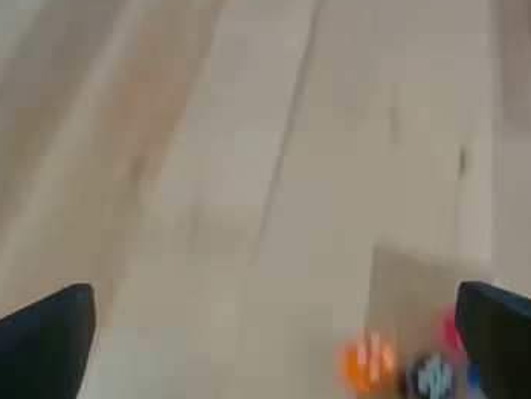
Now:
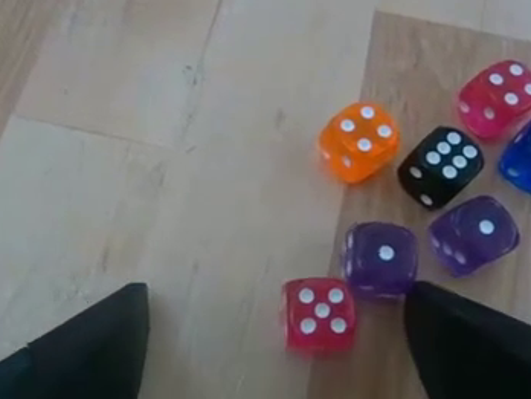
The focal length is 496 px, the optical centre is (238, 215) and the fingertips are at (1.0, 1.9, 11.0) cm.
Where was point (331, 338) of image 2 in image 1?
out of view
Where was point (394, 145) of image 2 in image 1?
[393, 363]
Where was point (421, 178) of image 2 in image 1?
[414, 398]
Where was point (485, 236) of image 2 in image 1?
out of view
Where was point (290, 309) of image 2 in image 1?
out of view
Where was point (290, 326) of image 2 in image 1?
out of view
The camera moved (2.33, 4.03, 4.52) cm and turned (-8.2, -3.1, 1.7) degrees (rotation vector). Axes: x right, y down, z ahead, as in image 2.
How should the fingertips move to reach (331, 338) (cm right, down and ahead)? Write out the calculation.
Same point in image 1: out of view, so can't triangulate
Estimated depth ≈ 10.1 cm
Right of the camera = (x - centre x) × depth / focal length = (331 - 238) × 10.1 / 496 = 1.9 cm
Down from the camera = (y - centre y) × depth / focal length = (338 - 215) × 10.1 / 496 = 2.5 cm
Offset = (right, down, depth) - fingertips = (1.9, 2.5, 10.1) - (1.0, 1.9, 11.0) = (0.9, 0.6, -0.9) cm
Would closing now pinch that exact spot? yes
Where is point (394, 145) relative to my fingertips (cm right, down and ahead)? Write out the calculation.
Same point in image 1: (393, 363)
Lens distortion: small
With the camera's turn undone = (393, 363) rotated by (8.2, 3.1, -1.7) degrees = (421, 285)
Shift in y = 285 - 145 = 140 px
Pixels from centre = 285 - 215 = 70 px
Depth = (focal length × move down - pixels from centre × move ahead) / shift = (496 × 4.03 - 70 × 4.52) / 140 = (1998.88 - 316.4) / 140 = 1682.48 / 140 = 12.0 cm
Right of the camera = (x - centre x) × depth / focal length = (394 - 238) × 12.0 / 496 = 3.8 cm
Down from the camera = (y - centre y) × depth / focal length = (145 - 215) × 12.0 / 496 = -1.7 cm
Offset = (right, down, depth) - fingertips = (3.8, -1.7, 12.0) - (1.0, 1.9, 11.0) = (2.8, -3.6, 1.0) cm
Would closing now pinch that exact spot? no
